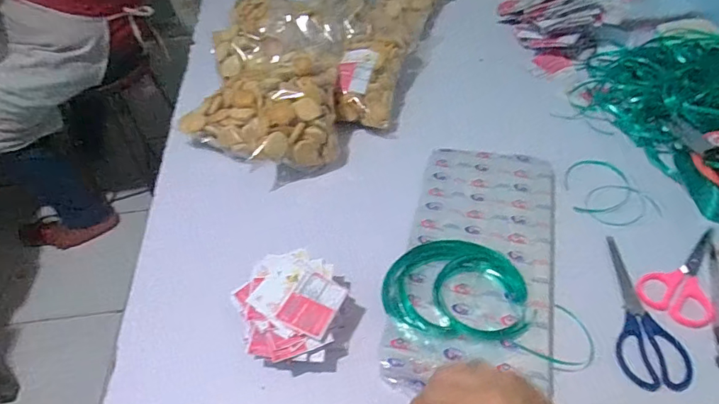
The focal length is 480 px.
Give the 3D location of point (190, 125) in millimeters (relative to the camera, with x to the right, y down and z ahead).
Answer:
(-245, -110, 692)

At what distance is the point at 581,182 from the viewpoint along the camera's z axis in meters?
0.610

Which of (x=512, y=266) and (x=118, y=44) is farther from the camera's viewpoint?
(x=118, y=44)

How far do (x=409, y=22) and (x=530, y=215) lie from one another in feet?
1.520

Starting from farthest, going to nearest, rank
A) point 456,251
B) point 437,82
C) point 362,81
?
1. point 437,82
2. point 362,81
3. point 456,251

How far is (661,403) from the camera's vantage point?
1.404ft

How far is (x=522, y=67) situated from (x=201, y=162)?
1.791 feet

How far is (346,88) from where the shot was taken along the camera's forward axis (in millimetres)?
698

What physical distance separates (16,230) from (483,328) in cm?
164.0

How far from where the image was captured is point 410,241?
0.548 metres

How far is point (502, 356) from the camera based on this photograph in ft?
1.467

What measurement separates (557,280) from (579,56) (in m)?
0.463

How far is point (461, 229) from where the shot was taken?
0.552 m

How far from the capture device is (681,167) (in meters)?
0.595

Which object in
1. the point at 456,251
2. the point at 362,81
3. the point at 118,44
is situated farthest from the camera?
the point at 118,44

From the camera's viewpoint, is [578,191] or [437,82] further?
[437,82]

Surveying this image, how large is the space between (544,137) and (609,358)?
33.0 centimetres

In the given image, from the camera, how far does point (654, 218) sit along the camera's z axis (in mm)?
567

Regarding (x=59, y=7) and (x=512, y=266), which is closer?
(x=512, y=266)

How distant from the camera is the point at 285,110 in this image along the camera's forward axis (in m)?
0.627

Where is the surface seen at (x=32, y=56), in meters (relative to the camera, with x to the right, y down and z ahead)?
(-0.814, -0.362, 1.187)

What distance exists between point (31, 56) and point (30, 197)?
1.914 ft

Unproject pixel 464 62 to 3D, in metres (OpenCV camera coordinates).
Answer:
(0.185, -0.246, 0.840)
